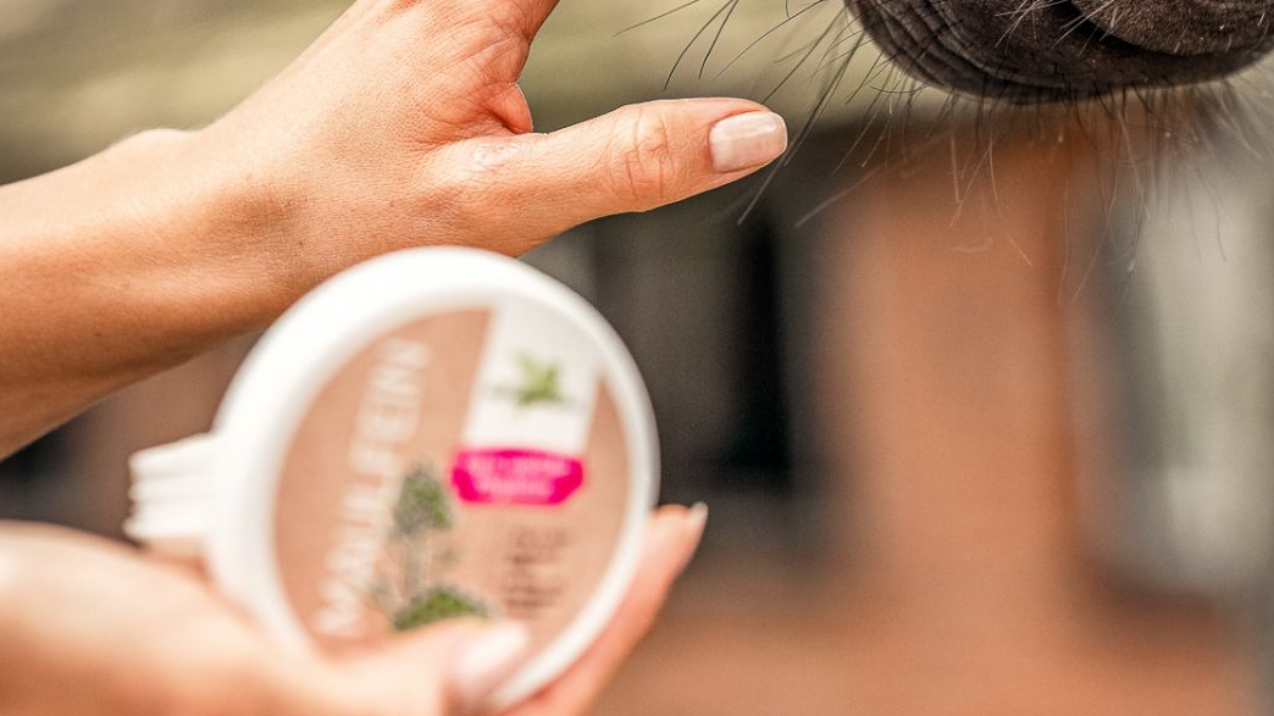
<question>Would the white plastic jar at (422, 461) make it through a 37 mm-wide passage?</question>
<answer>no</answer>
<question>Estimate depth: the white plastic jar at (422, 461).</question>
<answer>The depth is 0.550 m.</answer>
